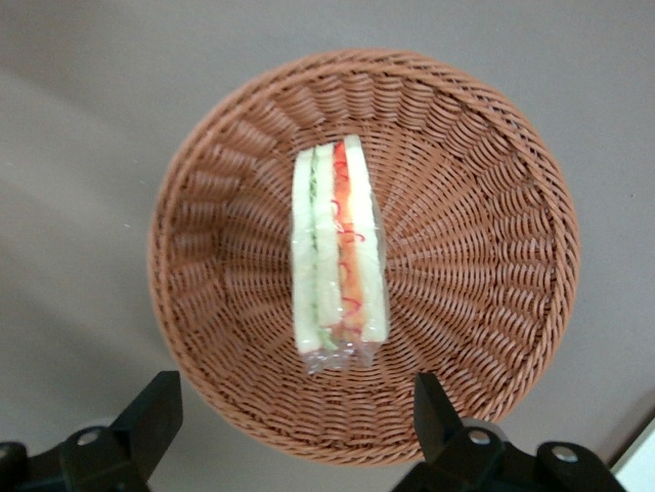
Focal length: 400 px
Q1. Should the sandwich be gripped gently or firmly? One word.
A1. Gently

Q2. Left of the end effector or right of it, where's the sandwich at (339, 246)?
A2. right

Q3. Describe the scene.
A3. A round, reddish-brown woven basket sits on a plain grey surface, with a sandwich in clear wrapping inside it. The sandwich shows white bread with green and orange-red filling. Two black gripper fingers reach in from the bottom of the view, and a pale edge shows in the lower right corner.

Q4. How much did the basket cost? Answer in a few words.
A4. Can't tell from the photo.

